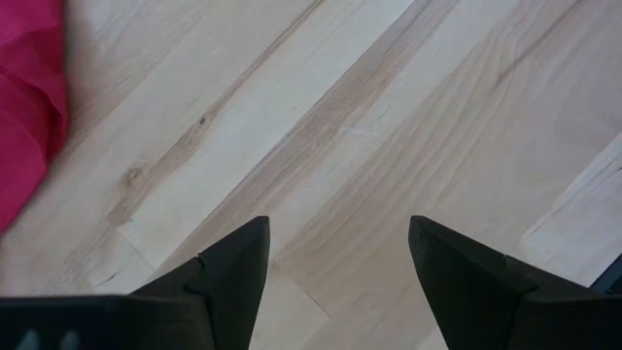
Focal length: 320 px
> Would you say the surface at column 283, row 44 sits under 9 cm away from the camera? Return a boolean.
false
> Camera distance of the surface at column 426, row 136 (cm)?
18.9
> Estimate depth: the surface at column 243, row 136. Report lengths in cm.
19.7
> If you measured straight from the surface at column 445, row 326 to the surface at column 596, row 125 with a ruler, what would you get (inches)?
7.0
